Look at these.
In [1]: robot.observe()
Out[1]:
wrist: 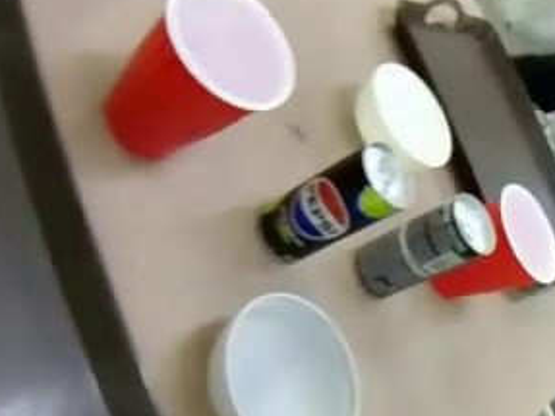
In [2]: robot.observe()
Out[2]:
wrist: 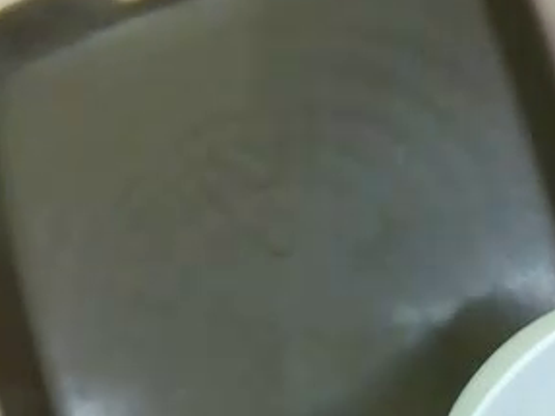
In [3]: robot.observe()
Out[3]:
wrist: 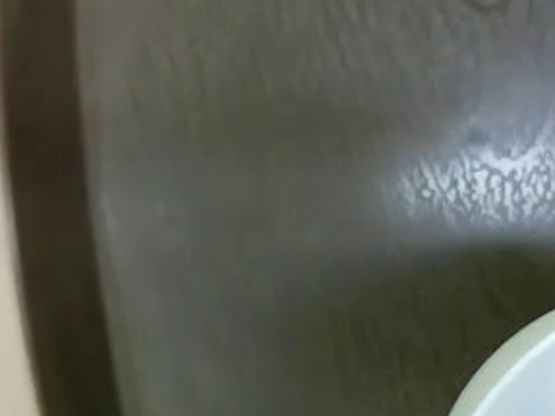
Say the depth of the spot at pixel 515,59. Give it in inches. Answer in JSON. {"estimate_in": 8.0}
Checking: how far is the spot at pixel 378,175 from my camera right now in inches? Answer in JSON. {"estimate_in": 8.3}
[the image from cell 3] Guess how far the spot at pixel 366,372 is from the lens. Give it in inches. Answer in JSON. {"estimate_in": 8.5}
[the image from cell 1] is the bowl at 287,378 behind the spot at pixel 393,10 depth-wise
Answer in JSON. {"estimate": false}
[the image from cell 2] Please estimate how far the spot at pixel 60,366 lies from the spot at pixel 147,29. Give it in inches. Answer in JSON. {"estimate_in": 6.6}
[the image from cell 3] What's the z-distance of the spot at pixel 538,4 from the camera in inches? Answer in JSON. {"estimate_in": 8.0}
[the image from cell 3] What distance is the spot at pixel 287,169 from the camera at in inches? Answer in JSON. {"estimate_in": 8.5}
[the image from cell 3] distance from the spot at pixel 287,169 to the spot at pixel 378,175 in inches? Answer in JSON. {"estimate_in": 1.1}
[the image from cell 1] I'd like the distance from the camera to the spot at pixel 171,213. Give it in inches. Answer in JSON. {"estimate_in": 19.0}
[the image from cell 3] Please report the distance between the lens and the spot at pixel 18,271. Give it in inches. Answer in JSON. {"estimate_in": 8.3}
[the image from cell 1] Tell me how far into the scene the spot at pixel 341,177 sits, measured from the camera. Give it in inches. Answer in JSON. {"estimate_in": 18.7}
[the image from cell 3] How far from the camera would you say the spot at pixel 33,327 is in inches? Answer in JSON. {"estimate_in": 8.3}
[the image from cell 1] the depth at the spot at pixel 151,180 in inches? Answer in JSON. {"estimate_in": 18.9}
